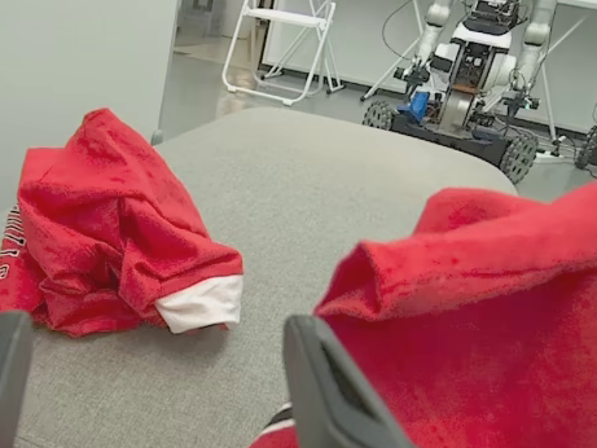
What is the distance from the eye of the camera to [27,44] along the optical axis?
2.934 feet

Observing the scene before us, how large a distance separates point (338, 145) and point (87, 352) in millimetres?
646

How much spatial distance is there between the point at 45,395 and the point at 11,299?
0.061m

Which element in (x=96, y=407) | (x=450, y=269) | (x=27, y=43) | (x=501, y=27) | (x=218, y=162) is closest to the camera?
(x=450, y=269)

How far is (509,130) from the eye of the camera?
268.5cm

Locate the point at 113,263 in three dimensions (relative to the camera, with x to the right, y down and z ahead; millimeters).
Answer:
(-108, 22, 365)

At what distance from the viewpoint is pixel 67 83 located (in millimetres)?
1028

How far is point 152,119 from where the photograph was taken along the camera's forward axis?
55.07 inches

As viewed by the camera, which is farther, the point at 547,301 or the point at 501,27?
the point at 501,27

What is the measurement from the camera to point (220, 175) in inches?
27.56

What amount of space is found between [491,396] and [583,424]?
0.019 meters

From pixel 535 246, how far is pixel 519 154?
268.6 centimetres

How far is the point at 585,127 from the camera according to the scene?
3.579 meters

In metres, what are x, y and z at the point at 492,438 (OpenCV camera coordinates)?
(0.041, 0.046, 0.144)

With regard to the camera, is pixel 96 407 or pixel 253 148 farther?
pixel 253 148

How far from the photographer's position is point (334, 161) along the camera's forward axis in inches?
33.93

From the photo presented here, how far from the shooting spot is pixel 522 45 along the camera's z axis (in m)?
2.592

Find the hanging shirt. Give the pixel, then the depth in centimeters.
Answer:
[474,370], 14.5 centimeters
